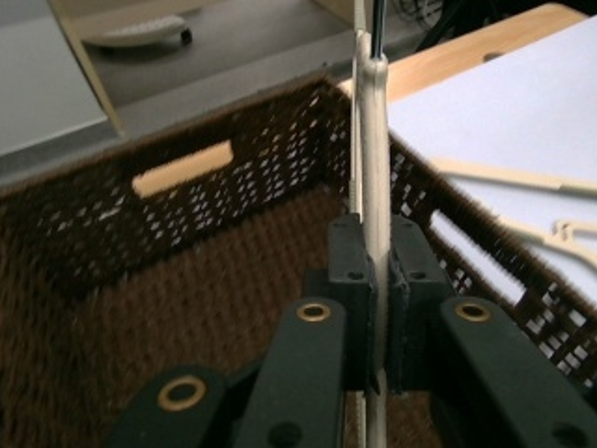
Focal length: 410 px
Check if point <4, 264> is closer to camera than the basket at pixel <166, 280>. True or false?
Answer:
true
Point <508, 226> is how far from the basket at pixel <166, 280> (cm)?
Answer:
Best guess: 31.2 centimeters.
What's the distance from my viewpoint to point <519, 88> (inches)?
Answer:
Approximately 20.0 inches.
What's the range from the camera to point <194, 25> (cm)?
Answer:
I'd say 190.1 centimeters.
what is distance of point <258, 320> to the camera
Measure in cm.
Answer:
It's about 31.9 centimeters away.
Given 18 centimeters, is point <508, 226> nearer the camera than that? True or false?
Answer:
false
